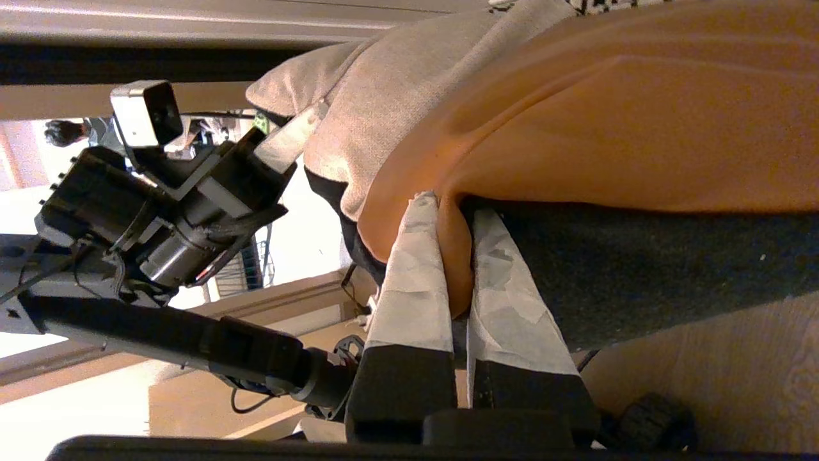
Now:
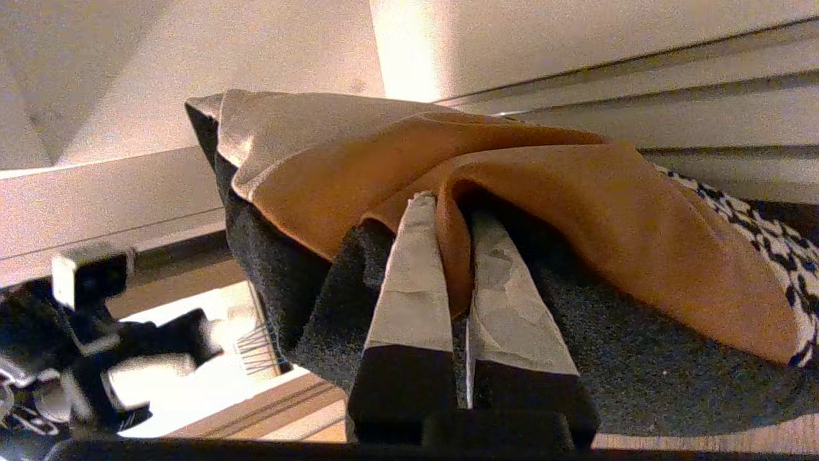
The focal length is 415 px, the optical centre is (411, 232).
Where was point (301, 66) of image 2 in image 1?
out of view
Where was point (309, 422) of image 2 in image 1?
[305, 320]
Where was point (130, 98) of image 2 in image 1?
out of view
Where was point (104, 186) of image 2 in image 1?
out of view
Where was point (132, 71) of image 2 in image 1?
out of view
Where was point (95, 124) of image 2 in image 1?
out of view
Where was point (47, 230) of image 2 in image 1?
out of view
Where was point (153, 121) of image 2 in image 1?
out of view
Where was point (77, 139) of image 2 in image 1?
out of view
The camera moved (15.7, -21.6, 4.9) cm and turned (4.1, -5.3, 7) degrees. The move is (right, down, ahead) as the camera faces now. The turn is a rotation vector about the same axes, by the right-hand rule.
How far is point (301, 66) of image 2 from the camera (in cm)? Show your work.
In image 1: out of view, so can't triangulate
Estimated depth ≈ 58.7 cm
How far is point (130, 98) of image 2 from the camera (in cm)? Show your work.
In image 1: out of view, so can't triangulate
Estimated depth ≈ 50.0 cm
